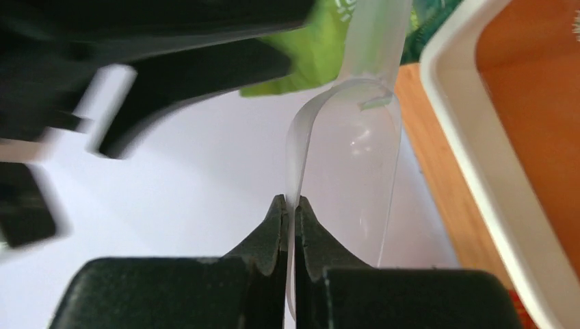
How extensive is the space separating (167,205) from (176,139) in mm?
139

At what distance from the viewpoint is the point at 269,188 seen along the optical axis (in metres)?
0.622

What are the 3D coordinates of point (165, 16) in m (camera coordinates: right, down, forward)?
(-0.041, -0.048, 0.093)

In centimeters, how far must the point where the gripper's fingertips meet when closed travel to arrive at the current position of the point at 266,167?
48.3

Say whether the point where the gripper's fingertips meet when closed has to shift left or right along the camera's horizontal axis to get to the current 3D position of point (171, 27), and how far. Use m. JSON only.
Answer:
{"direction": "left", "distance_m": 0.038}

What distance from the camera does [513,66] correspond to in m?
0.247

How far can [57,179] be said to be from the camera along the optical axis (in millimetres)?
585

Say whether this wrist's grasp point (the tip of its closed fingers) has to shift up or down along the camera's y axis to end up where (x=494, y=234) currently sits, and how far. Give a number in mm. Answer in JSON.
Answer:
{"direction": "down", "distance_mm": 32}

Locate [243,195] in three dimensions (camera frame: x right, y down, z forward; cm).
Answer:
(-10.8, 5.8, 61.6)

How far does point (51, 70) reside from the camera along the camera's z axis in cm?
8.8

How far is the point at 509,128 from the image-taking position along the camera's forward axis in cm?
23.7

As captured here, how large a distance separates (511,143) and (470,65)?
0.071m

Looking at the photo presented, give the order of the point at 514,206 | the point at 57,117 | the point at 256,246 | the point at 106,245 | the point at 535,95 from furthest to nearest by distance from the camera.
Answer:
the point at 106,245, the point at 535,95, the point at 514,206, the point at 57,117, the point at 256,246

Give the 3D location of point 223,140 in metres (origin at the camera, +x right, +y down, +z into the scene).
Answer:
(-0.153, -0.056, 0.631)

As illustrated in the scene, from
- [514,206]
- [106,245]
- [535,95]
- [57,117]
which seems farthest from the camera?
[106,245]

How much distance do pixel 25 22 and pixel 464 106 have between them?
10.15 inches

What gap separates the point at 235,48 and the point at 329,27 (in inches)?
5.88

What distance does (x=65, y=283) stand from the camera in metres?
0.557

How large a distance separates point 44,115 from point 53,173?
0.604 metres

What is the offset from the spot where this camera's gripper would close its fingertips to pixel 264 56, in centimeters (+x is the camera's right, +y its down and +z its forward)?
(-1.6, -8.1, 2.0)

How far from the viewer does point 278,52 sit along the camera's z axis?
0.560 ft

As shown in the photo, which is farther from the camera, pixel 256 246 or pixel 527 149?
pixel 527 149

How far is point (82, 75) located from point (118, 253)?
1.920ft

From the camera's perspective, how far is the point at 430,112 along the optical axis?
1.712 feet

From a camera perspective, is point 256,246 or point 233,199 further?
point 233,199

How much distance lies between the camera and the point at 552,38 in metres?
0.252

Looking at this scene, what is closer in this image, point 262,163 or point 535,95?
point 535,95
